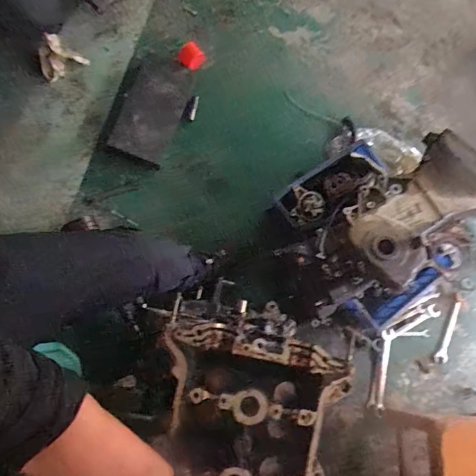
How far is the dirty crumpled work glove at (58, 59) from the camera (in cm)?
110.8
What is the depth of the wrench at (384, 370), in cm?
108.3
